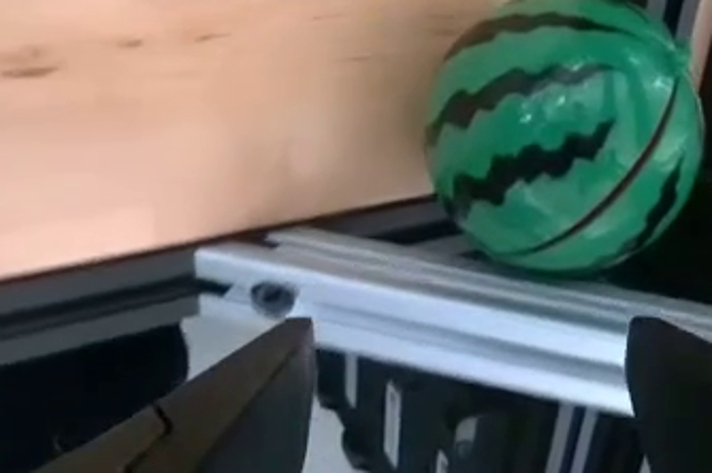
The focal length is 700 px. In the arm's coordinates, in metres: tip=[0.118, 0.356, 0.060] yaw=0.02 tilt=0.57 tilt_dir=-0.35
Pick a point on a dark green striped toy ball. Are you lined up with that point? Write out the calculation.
Dark green striped toy ball: at (565, 107)
Where the gripper would land: (309, 170)
Gap right in the picture: about 0.033 m
Gap up in the picture: about 0.025 m
Picture right, in the arm's axes = (cos(yaw), sin(yaw)) = (cos(0.02), sin(0.02)) = (1.000, 0.020)
Picture up, in the arm's axes = (-sin(yaw), cos(yaw)) = (-0.020, 1.000)
Move = gap right * picture right + gap up * picture up = 0.033 * (1.000, 0.020) + 0.025 * (-0.020, 1.000) = (0.033, 0.026) m
Target = tip + move = (0.118, 0.356) + (0.033, 0.026) = (0.151, 0.382) m
Length of the move = sqrt(0.033^2 + 0.026^2) = 0.042 m
Lined up (within 0.02 m)? 0.042 >= 0.02, so no
